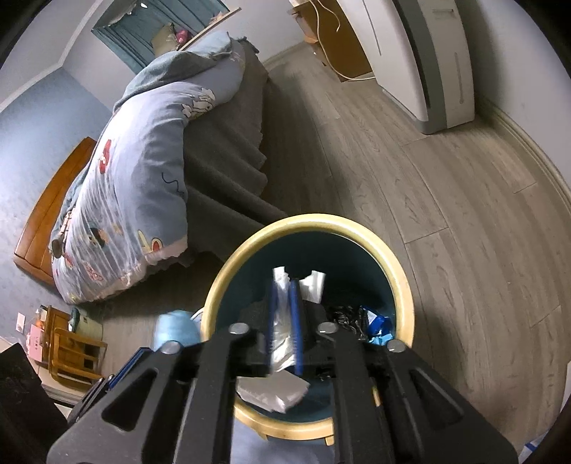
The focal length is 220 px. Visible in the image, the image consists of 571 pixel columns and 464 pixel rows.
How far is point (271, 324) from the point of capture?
0.085 meters

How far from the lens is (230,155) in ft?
1.560

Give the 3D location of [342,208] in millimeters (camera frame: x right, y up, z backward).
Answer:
(163, 68, -576)

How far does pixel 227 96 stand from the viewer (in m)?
0.526

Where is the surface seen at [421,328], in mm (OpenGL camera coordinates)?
(271, -184, -338)

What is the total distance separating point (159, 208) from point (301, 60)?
2.029m

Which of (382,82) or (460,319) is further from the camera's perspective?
(382,82)

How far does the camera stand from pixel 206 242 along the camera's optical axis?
17.96 inches

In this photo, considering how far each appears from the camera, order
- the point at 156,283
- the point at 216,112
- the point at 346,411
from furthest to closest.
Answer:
1. the point at 156,283
2. the point at 216,112
3. the point at 346,411

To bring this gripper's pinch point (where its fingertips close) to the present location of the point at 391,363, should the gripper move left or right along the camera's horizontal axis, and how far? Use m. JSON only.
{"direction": "right", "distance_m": 0.034}

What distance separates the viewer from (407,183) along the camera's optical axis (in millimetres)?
502

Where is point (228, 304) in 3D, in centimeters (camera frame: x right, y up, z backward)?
(-7.8, -10.2, -29.9)

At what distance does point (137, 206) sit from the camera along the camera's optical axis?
0.253 m

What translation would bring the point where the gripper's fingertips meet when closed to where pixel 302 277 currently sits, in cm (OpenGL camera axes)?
(3.1, -3.4, -22.1)

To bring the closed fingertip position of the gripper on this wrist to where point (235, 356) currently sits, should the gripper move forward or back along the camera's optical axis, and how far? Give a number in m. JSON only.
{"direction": "back", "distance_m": 0.063}

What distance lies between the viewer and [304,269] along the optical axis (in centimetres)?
33.9

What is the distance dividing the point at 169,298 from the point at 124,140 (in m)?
0.710

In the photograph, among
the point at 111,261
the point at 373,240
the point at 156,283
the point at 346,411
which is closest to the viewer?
the point at 346,411

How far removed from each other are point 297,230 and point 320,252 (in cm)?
5.2

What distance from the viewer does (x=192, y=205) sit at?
0.376 meters

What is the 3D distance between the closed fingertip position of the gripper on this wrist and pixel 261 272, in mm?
195

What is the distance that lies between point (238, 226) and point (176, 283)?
0.547m

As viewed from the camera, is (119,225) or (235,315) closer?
(235,315)

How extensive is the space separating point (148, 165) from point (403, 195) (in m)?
0.547

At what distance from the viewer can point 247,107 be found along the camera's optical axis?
2.360 ft

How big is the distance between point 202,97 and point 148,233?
0.906 ft

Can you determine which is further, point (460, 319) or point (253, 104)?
point (253, 104)
